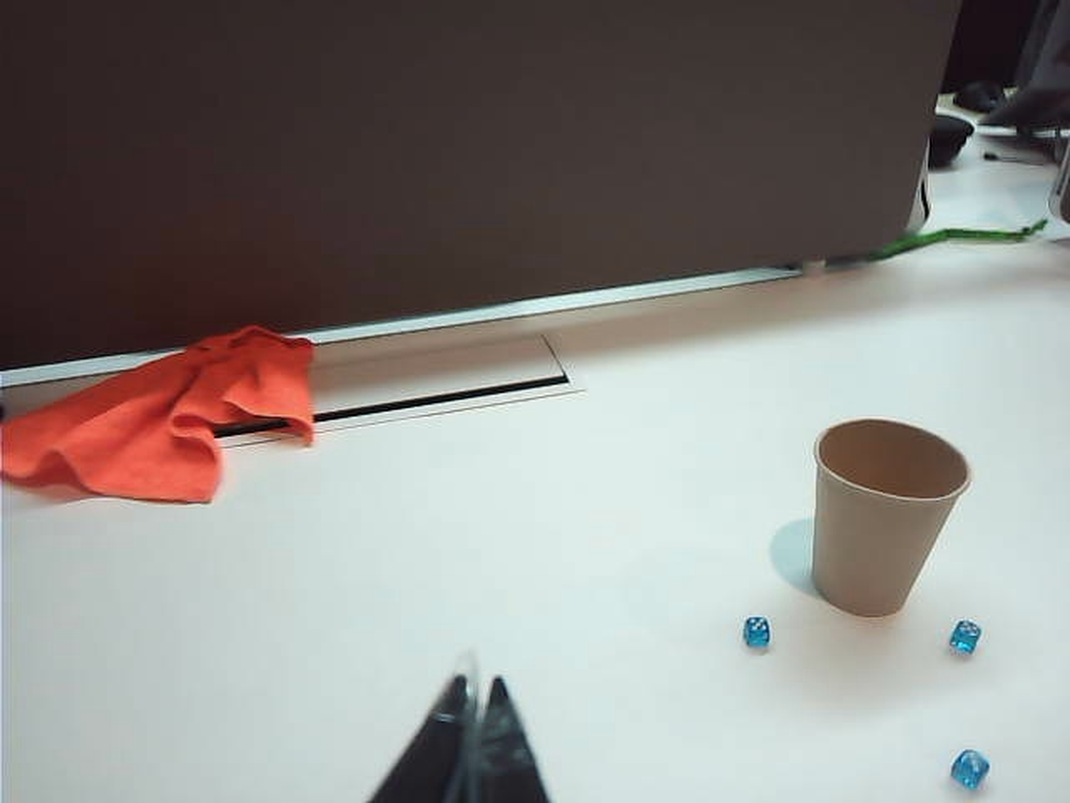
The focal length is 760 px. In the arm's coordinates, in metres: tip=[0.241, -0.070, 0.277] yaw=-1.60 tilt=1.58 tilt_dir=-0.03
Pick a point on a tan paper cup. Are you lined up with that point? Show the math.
Tan paper cup: at (893, 477)
Going straight down, the gripper lands: below the image
Gap right in the image ≈ 0.186 m
Gap up in the image ≈ 0.296 m
Image right, in the arm's axes = (cos(yaw), sin(yaw)) = (cos(-1.60), sin(-1.60)) = (-0.029, -1.000)
Image up, in the arm's axes = (-sin(yaw), cos(yaw)) = (1.000, -0.029)
Move = gap right · image right + gap up · image up = 0.186 · (-0.029, -1.000) + 0.296 · (1.000, -0.029) = (0.291, -0.195) m
Target = tip + move = (0.241, -0.070) + (0.291, -0.195) = (0.532, -0.265) m
Distance to move = √(0.291² + (-0.195)²) = 0.350 m
Lined up (within 0.02 m)? 0.350 ≥ 0.02, so no
